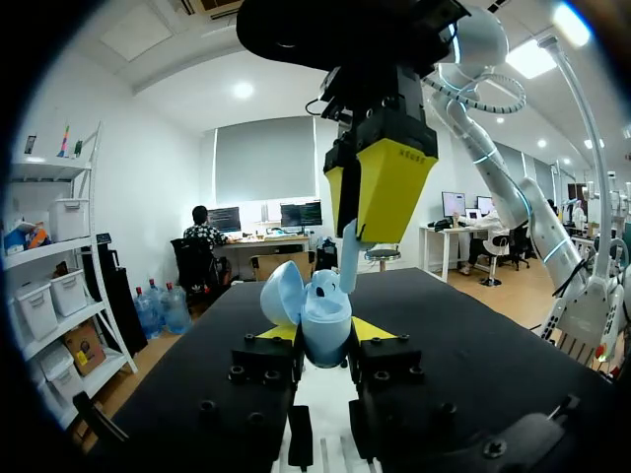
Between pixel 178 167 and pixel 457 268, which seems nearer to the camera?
pixel 178 167

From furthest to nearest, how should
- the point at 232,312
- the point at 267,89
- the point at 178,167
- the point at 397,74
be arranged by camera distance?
the point at 178,167, the point at 267,89, the point at 232,312, the point at 397,74

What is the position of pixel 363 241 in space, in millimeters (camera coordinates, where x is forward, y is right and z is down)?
(84, 15, 1)

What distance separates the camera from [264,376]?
6.2cm

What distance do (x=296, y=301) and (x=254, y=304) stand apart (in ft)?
1.51

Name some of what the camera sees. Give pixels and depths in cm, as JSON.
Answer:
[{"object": "light blue earbud", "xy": [347, 258], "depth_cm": 9.0}, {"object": "case", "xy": [317, 313], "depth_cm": 9.2}]

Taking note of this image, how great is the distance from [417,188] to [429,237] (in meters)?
2.98

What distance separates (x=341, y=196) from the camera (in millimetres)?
108

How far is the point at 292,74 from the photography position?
1.67 metres

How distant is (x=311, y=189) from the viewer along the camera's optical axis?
110.90 inches

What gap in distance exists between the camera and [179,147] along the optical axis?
2143 millimetres

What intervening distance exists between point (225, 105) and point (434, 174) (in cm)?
311.9

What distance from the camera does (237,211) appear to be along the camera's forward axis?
2532 mm

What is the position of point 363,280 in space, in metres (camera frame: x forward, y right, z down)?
(0.659, 0.122, 0.129)

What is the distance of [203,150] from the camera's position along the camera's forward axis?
2672 millimetres

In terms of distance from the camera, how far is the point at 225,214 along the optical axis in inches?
99.08

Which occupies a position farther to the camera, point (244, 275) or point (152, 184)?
point (244, 275)
